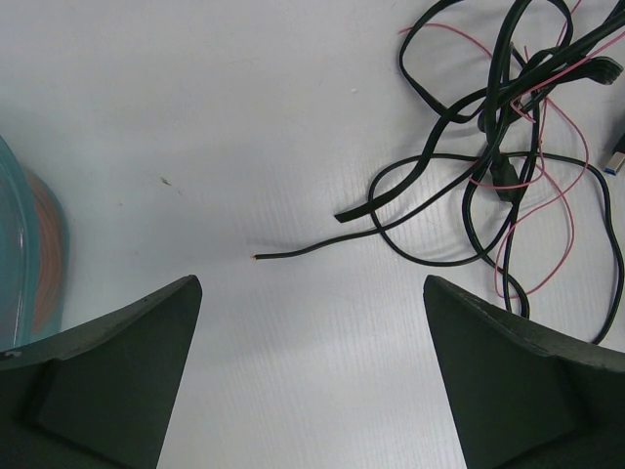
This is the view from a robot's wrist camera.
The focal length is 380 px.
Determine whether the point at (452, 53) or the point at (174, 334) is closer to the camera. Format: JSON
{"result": "point at (174, 334)"}
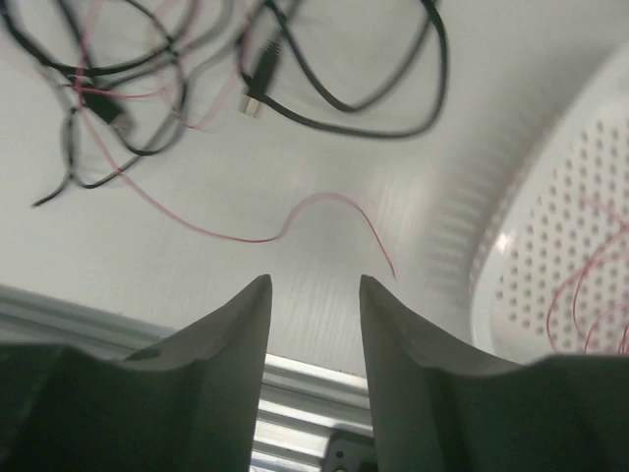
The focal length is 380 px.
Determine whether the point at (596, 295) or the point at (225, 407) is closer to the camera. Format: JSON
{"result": "point at (225, 407)"}
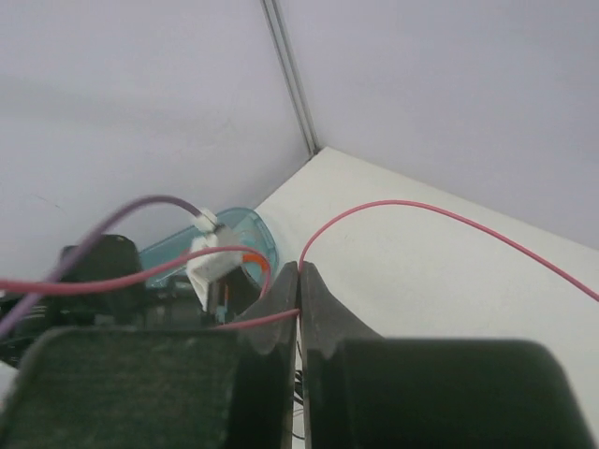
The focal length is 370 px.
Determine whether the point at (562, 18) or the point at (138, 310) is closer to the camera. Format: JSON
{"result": "point at (138, 310)"}
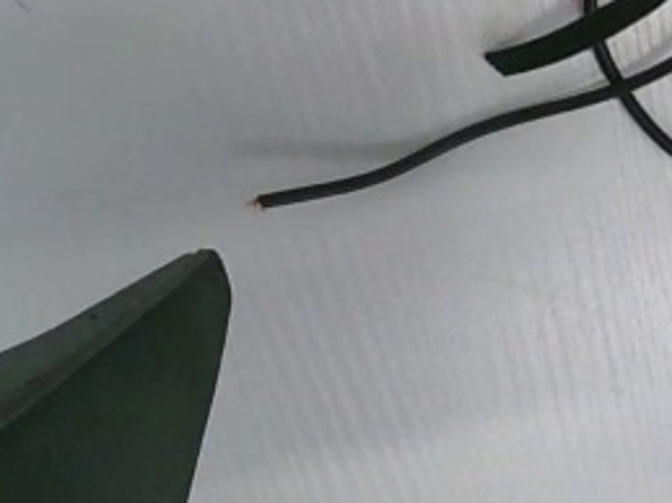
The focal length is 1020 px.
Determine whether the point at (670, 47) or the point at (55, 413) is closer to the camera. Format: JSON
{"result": "point at (55, 413)"}
